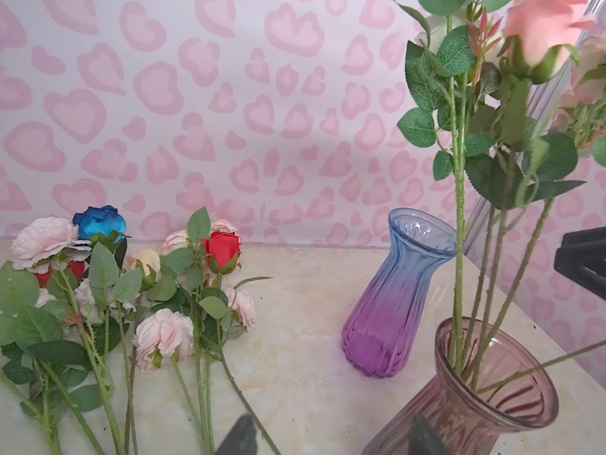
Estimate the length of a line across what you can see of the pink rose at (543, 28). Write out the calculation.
Actual size ~ 5.1 cm
Endpoints: (512, 5), (566, 46)
Size in pixels = sqrt((566 - 512)**2 + (46 - 5)**2) = 68 px
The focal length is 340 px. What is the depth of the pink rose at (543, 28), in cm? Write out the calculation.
Depth = focal length * actual size / size in pixels = 340 * 5.1 / 68 = 25.5 cm
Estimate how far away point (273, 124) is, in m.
0.616
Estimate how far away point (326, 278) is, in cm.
66.9
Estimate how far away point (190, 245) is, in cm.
54.4
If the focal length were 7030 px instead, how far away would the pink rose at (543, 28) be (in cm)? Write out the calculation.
Depth = focal length * actual size / size in pixels = 7030 * 5.1 / 68 = 527.2 cm
